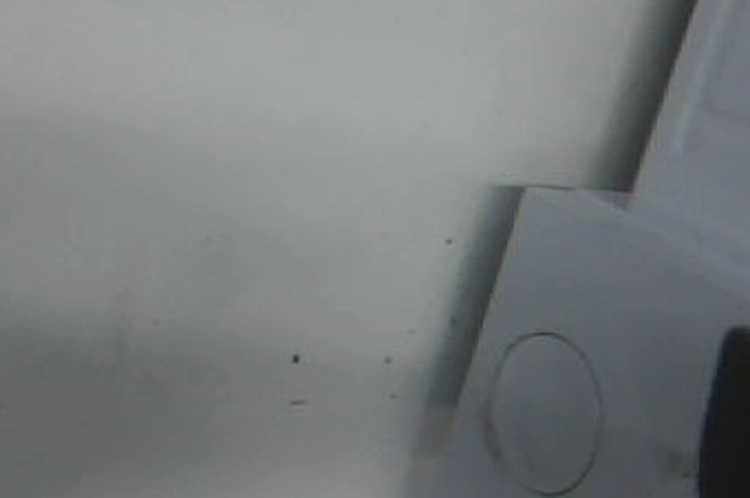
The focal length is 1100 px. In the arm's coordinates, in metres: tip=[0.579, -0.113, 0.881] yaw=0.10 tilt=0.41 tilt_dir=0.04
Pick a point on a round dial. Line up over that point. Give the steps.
Round dial: pixel (550, 413)
Where the gripper would land: (32, 55)
Offset right in the image ≈ 0.102 m
Offset up in the image ≈ -0.084 m
Image right, in the arm's axes = (cos(yaw), sin(yaw)) = (cos(0.10), sin(0.10)) = (0.995, 0.100)
Image up, in the arm's axes = (-sin(yaw), cos(yaw)) = (-0.100, 0.995)
Move = offset right × image right + offset up × image up = 0.102 × (0.995, 0.100) + (-0.084) × (-0.100, 0.995) = (0.110, -0.073) m
New position = tip + move = (0.579, -0.113) + (0.110, -0.073) = (0.689, -0.186) m
Distance to move = √(0.110² + (-0.073)²) = 0.132 m
Already lined up (within 0.02 m)? 0.132 ≥ 0.02, so no
